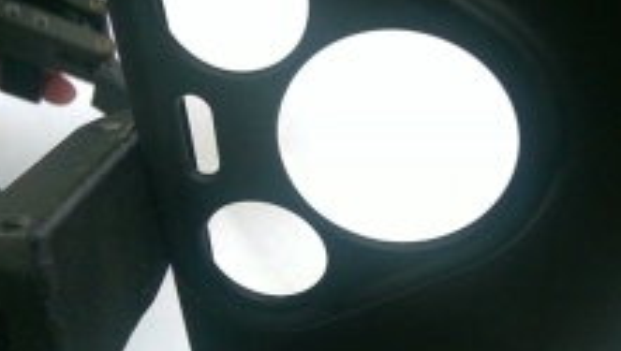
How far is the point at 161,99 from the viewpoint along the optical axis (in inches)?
3.30

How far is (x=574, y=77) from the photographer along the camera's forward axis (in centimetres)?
6.8

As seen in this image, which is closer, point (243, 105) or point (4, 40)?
point (243, 105)

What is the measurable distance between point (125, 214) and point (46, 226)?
0.053ft

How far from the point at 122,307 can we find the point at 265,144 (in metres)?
0.029

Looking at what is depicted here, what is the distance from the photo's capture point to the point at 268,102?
0.081 metres

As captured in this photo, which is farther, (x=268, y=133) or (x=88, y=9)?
(x=88, y=9)

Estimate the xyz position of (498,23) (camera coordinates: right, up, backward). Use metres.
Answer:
(0.021, 0.017, -0.067)

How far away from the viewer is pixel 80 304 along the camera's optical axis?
76 millimetres

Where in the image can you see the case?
(450,164)

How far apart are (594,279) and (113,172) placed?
0.216 feet

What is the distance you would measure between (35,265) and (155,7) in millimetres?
33

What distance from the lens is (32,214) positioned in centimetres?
7.1

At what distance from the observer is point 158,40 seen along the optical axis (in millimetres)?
80

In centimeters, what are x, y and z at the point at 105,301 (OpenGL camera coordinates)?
(-2.6, -1.6, -8.2)

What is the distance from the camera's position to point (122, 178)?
0.084m

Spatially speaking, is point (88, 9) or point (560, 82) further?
point (88, 9)

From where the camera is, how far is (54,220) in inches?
2.78
